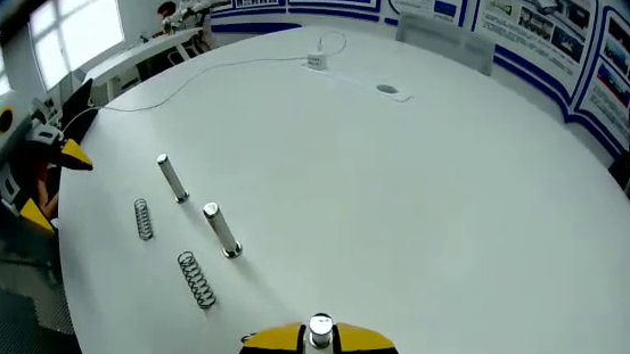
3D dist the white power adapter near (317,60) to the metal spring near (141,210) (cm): 43.4
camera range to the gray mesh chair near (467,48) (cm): 66.6
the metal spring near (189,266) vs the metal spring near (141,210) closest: metal spring near (189,266)
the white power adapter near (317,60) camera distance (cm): 43.9
